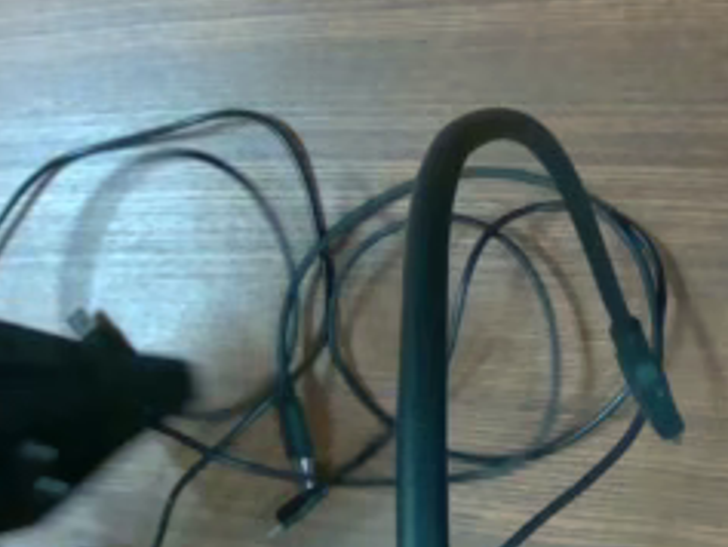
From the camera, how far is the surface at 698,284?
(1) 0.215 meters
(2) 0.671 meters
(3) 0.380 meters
3
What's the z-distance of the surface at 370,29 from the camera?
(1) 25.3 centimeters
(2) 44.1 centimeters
2
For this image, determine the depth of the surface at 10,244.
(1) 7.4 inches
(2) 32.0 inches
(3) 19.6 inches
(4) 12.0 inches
3
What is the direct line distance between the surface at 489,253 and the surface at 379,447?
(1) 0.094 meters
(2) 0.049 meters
1
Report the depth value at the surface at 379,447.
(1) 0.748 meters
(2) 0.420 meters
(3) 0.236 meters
2
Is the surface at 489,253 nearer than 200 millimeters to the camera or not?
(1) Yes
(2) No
2
